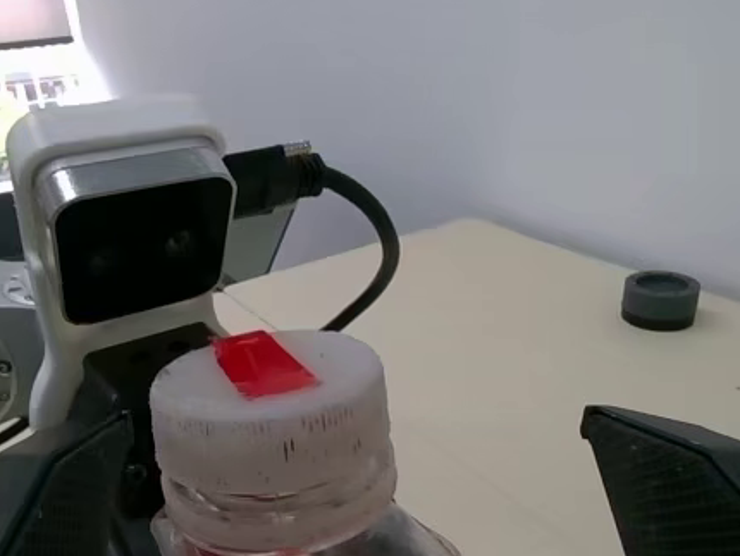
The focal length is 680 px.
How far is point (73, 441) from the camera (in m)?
0.081
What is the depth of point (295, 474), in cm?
10.3
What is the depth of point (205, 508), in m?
0.108
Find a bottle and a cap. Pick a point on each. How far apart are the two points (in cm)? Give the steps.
Bottle: at (302, 419), depth: about 10.1 cm
Cap: at (228, 436), depth: about 10.1 cm
Gap in the image plane: about 1.1 cm
Depth gap = 10.1 - 10.1 = 0.0 cm
Straight-line distance = sqrt(gap in the image plane^2 + depth gap^2) = sqrt(1.1^2 + 0.0^2) = 1.1 cm
